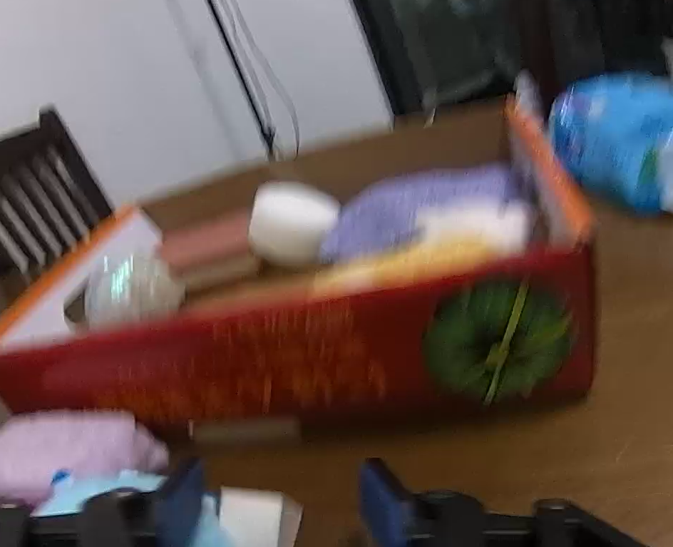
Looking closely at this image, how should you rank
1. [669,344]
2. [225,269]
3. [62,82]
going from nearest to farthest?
[669,344], [225,269], [62,82]

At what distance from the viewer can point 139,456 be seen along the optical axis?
21.0 cm

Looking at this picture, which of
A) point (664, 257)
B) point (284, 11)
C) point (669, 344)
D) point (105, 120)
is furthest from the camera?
point (284, 11)

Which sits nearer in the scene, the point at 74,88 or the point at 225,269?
the point at 225,269

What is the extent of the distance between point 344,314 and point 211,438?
10.2 cm

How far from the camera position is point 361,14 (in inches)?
65.25

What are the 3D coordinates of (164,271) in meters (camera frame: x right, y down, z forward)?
(-0.114, -0.003, 0.341)

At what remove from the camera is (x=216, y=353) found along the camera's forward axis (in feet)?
0.686

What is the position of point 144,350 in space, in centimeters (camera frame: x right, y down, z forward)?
(-8.2, 3.2, 21.7)

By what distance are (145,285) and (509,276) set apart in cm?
23.8

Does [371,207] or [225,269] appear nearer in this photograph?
[371,207]

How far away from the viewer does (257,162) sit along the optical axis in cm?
40.9

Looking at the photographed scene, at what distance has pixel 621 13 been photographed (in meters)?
2.627

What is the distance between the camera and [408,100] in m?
1.815

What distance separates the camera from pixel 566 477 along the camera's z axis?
16.4 centimetres

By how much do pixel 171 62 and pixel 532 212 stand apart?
1.663 metres

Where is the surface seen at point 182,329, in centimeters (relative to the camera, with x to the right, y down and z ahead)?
(-6.2, 2.2, 20.6)

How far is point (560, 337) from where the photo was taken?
17.7 centimetres

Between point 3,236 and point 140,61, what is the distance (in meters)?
0.848

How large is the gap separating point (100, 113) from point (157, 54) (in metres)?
0.431

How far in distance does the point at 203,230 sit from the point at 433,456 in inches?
11.30

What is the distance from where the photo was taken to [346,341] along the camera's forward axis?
0.636 feet

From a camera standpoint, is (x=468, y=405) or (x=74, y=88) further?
(x=74, y=88)
